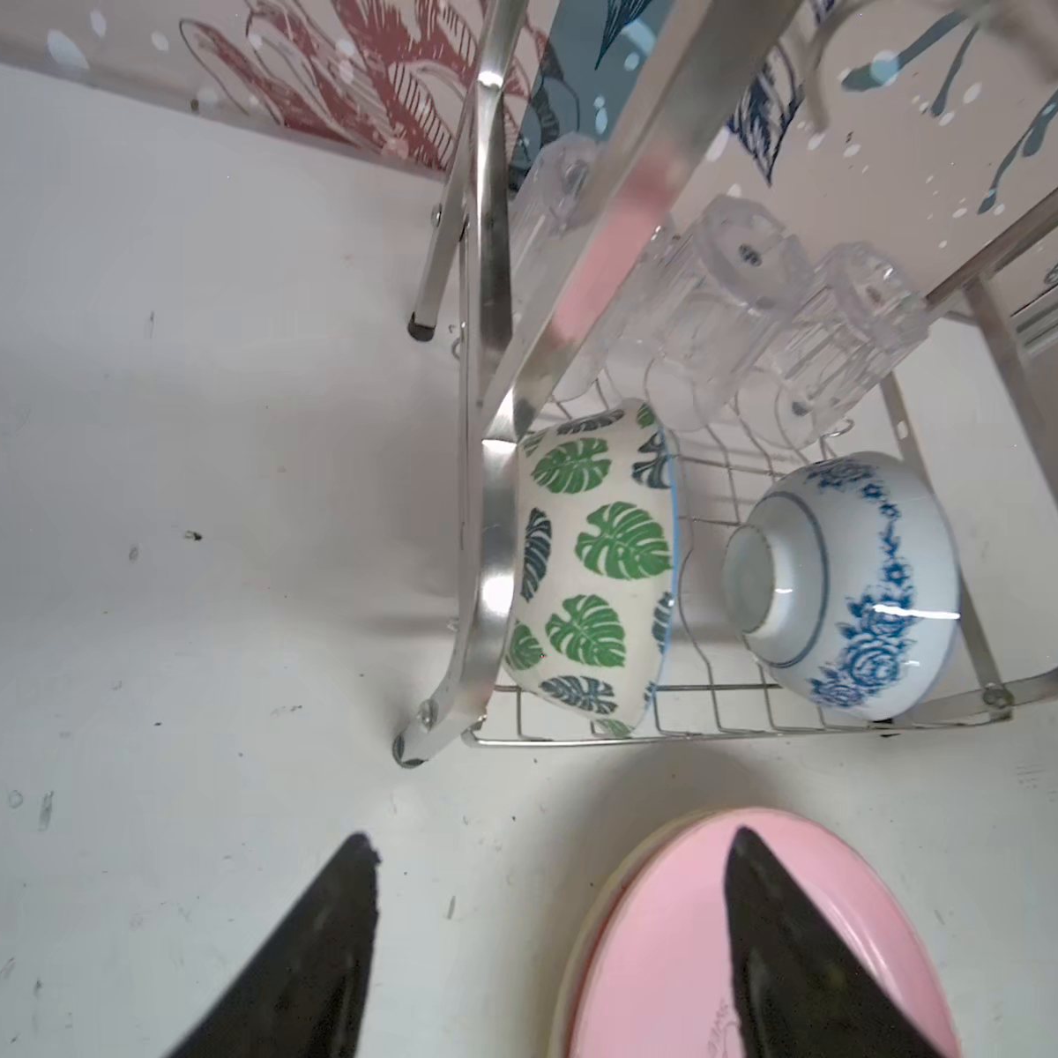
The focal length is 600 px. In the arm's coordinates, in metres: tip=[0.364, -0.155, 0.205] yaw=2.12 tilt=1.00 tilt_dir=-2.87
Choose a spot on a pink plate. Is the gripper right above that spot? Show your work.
Pink plate: pixel (654, 1004)
Where the gripper would land: (364, 852)
Offset right in the picture ≈ 0.123 m
Offset up in the picture ≈ -0.054 m
Picture right, in the arm's axes = (cos(yaw), sin(yaw)) = (cos(2.12), sin(2.12)) = (-0.522, 0.853)
Picture up, in the arm's axes = (-sin(yaw), cos(yaw)) = (-0.853, -0.522)
Move = offset right × picture right + offset up × picture up = 0.123 × (-0.522, 0.853) + (-0.054) × (-0.853, -0.522) = (-0.018, 0.133) m
New position = tip + move = (0.364, -0.155) + (-0.018, 0.133) = (0.346, -0.022) m
Length of the move = √((-0.018)² + 0.133²) = 0.134 m
Lined up (within 0.02 m)? 0.134 ≥ 0.02, so no
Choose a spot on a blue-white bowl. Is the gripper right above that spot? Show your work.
Blue-white bowl: pixel (843, 556)
Where the gripper would land: (364, 852)
Offset right in the picture ≈ 0.160 m
Offset up in the picture ≈ 0.101 m
Picture right, in the arm's axes = (cos(yaw), sin(yaw)) = (cos(2.12), sin(2.12)) = (-0.522, 0.853)
Picture up, in the arm's axes = (-sin(yaw), cos(yaw)) = (-0.853, -0.522)
Move = offset right × picture right + offset up × picture up = 0.160 × (-0.522, 0.853) + 0.101 × (-0.853, -0.522) = (-0.170, 0.084) m
New position = tip + move = (0.364, -0.155) + (-0.170, 0.084) = (0.194, -0.071) m
Length of the move = √((-0.170)² + 0.084²) = 0.190 m
Lined up (within 0.02 m)? 0.190 ≥ 0.02, so no
